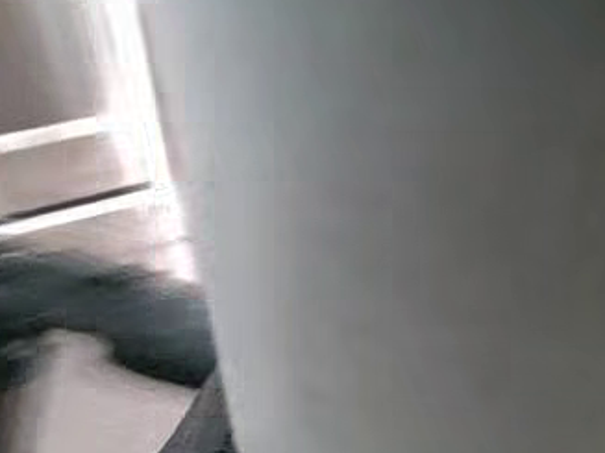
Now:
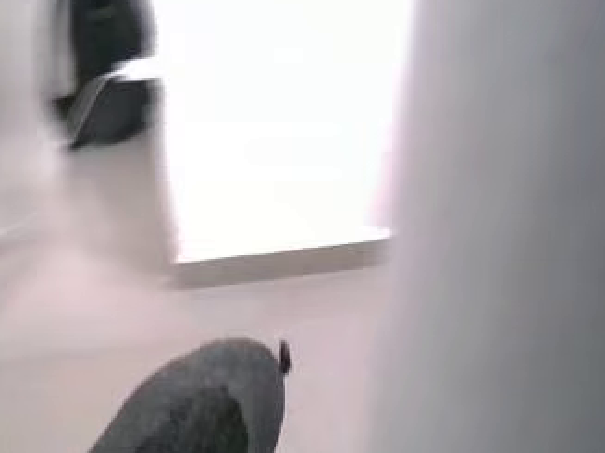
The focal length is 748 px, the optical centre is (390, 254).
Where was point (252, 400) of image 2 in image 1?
on the gripper
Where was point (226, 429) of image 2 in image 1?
on the gripper
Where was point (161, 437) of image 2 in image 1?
on the gripper
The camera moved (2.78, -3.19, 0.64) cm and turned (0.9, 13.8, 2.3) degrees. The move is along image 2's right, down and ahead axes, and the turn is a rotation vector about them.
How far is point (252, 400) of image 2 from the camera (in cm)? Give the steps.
Match in image 1: it moves with the camera, so can't triangulate
Depth by eye ≈ 8.7 cm
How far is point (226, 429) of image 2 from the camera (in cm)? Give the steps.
Match in image 1: it moves with the camera, so can't triangulate
Depth by eye ≈ 8.1 cm
